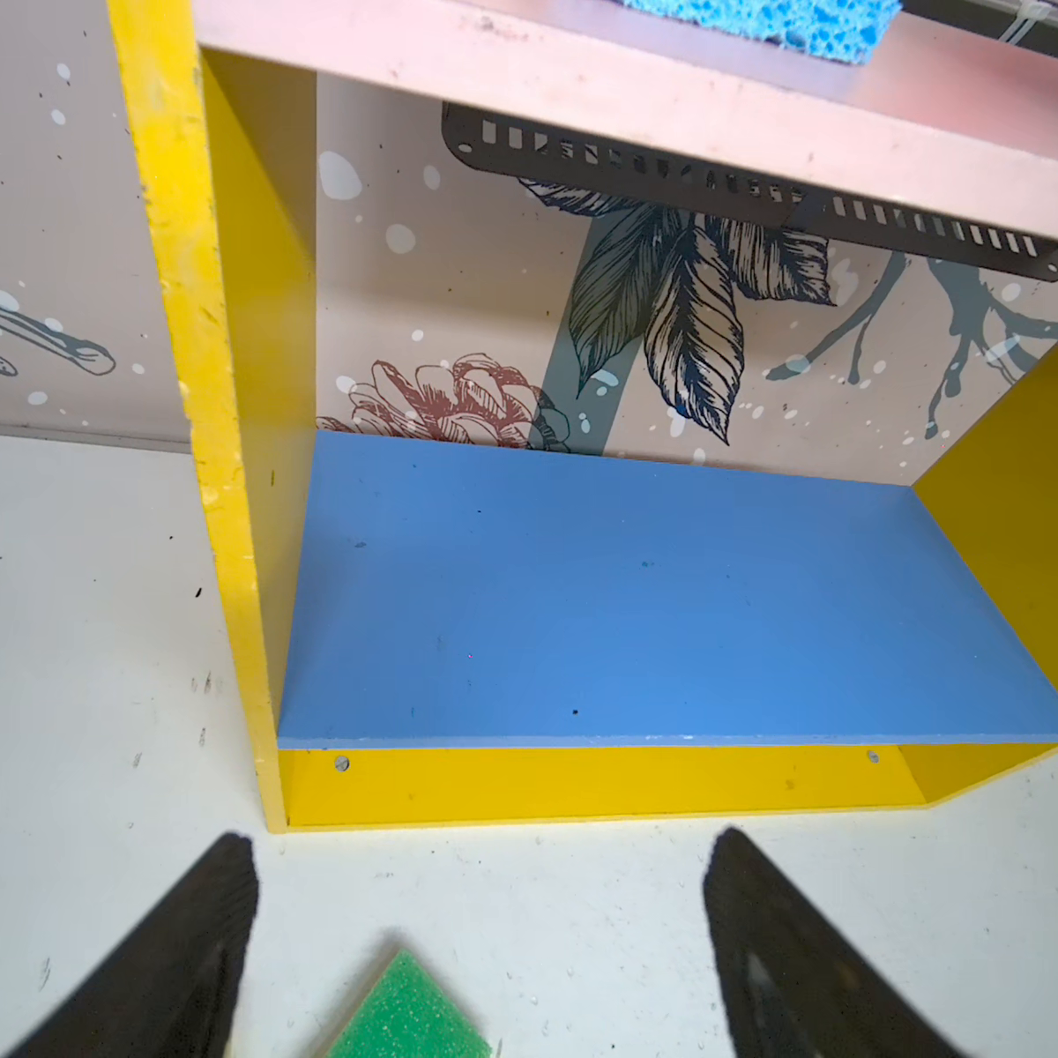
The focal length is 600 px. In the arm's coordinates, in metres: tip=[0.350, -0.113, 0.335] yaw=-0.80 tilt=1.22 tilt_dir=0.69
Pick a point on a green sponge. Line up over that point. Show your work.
Green sponge: at (406, 1023)
Spot straight below the gripper: (354, 1036)
Error right in the picture ~ 0.026 m
Error up in the picture ~ 0.005 m
Picture right, in the arm's axes = (cos(yaw), sin(yaw)) = (cos(-0.80), sin(-0.80)) = (0.697, -0.717)
Picture up, in the arm's axes = (-sin(yaw), cos(yaw)) = (0.717, 0.697)
Move = error right * picture right + error up * picture up = 0.026 * (0.697, -0.717) + 0.005 * (0.717, 0.697) = (0.022, -0.015) m
New position = tip + move = (0.350, -0.113) + (0.022, -0.015) = (0.372, -0.128) m
Length of the move = sqrt(0.022**2 + (-0.015)**2) = 0.027 m
Lined up before the move (within 0.02 m)? 0.027 >= 0.02, so no
